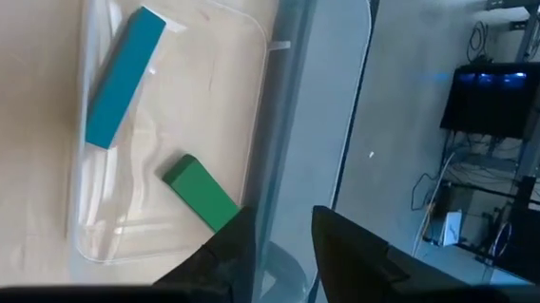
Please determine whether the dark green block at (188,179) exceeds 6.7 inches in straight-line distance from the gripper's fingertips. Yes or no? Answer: No.
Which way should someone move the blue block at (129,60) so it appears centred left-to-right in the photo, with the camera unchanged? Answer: right
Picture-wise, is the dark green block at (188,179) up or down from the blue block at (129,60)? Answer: down
